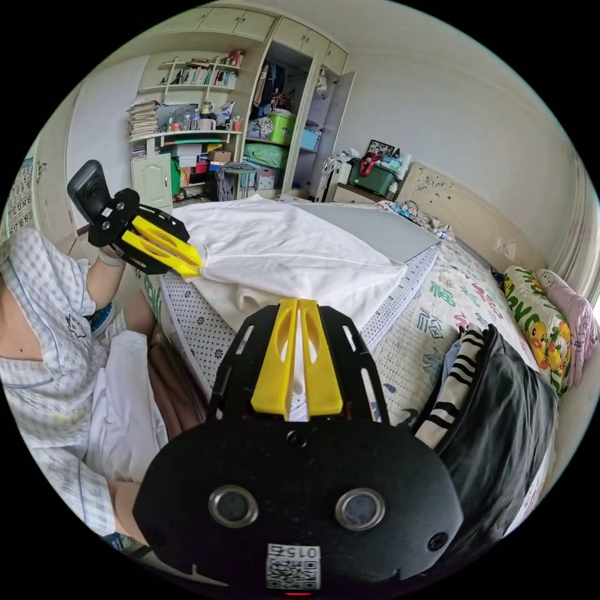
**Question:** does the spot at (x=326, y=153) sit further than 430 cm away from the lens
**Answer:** No

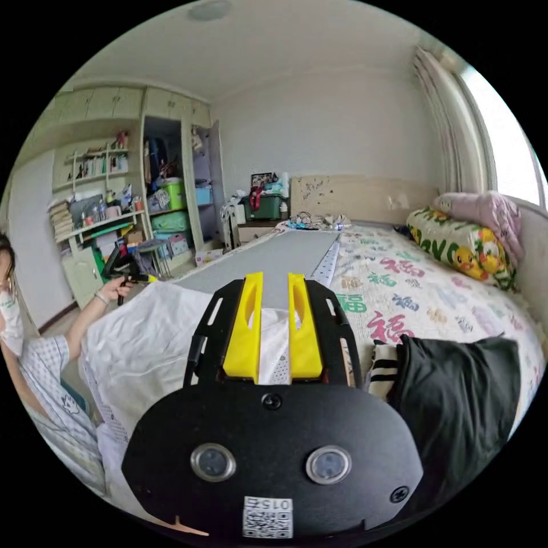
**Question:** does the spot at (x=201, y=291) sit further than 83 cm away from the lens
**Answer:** No

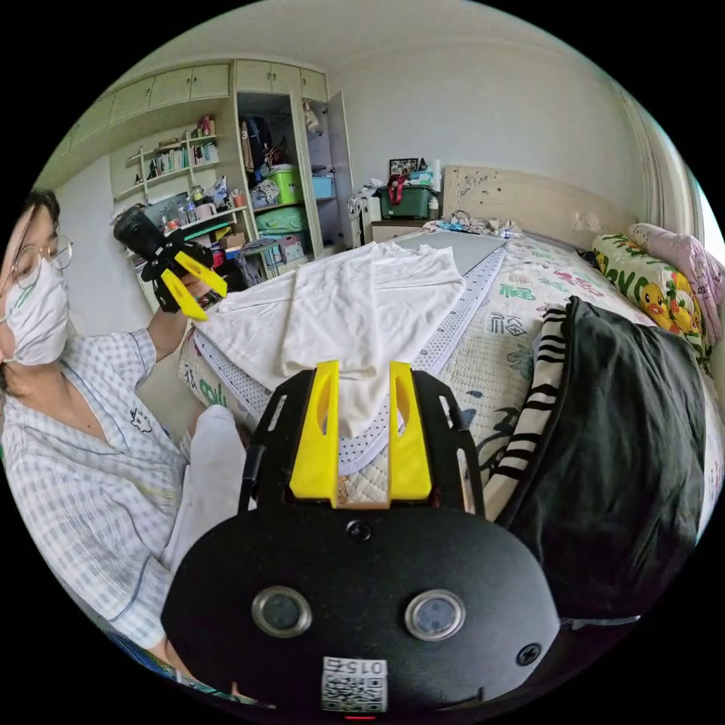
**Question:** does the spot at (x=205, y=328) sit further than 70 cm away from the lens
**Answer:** No

